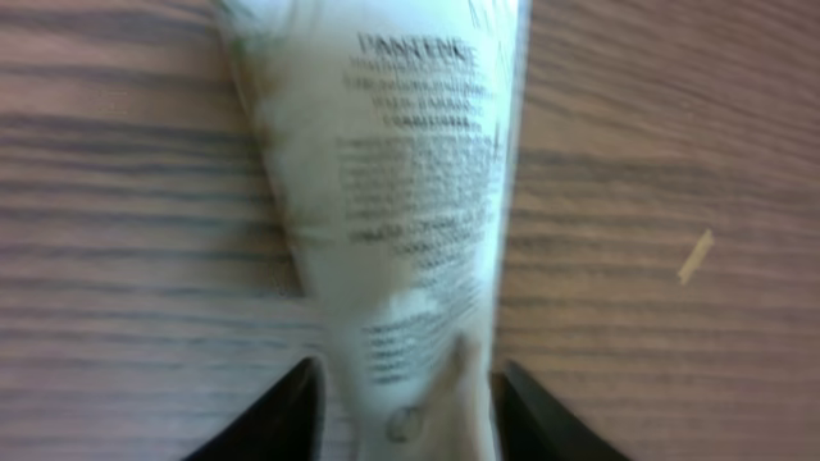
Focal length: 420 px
Camera-to-white Pantene tube at (379, 78) range?

The camera is 8.4 centimetres from the white Pantene tube at (379, 78).

I'm trying to aim at the white Pantene tube at (379, 78) — tell me the sideways and up/down shift.

Needs 0.5 centimetres to the left and 6.4 centimetres up to point at the white Pantene tube at (379, 78).

